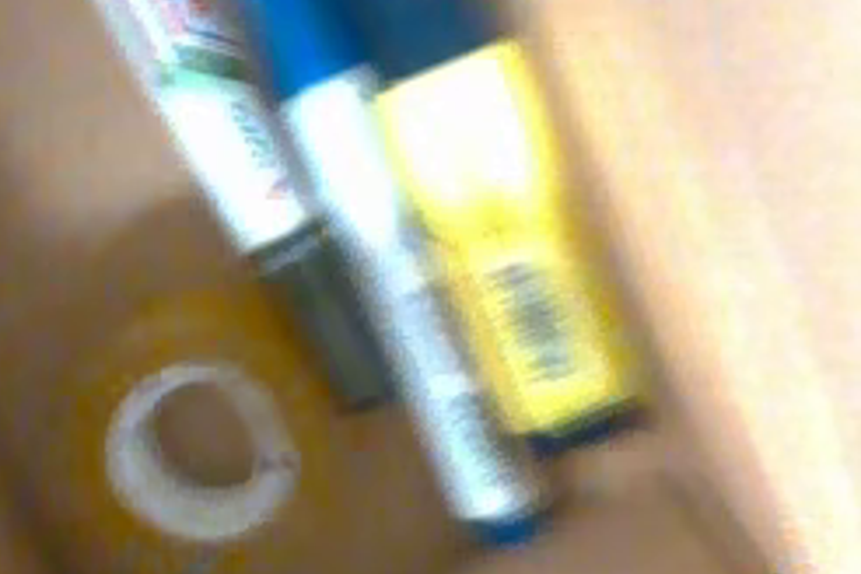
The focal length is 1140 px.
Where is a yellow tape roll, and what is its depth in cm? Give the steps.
Pixel: (204, 341)
Opposite edges: (74, 480), (331, 443)
Span in the image = sqrt((331 - 74)^2 + (480 - 443)^2) = 260 px
Actual span: about 5.2 cm
Depth = focal length * actual span / span in the image = 1140 * 5.2 / 260 = 22.8 cm
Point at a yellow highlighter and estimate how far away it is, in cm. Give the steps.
Pixel: (463, 103)
Opposite edges: (408, 194), (555, 137)
Span in the image = sqrt((555 - 408)^2 + (194 - 137)^2) = 158 px
Actual span: about 3.0 cm
Depth = focal length * actual span / span in the image = 1140 * 3.0 / 158 = 21.6 cm
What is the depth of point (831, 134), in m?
0.154
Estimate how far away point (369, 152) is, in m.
0.213
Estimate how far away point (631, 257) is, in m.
0.221
